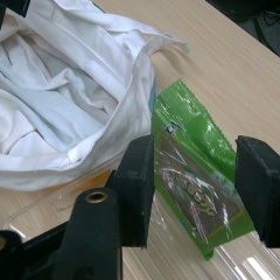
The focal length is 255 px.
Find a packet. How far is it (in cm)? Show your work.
Position in the image: (189, 175)
Endpoints: (154, 112), (242, 234)
Apparent span = sqrt((242 - 154)^2 + (234 - 112)^2) = 150 px
Physical span ≈ 10.8 cm
Distance = focal length * physical span / apparent span = 255 * 10.8 / 150 = 18.4 cm
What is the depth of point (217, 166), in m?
0.165
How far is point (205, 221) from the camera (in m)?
0.214
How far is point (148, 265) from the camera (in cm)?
25.4
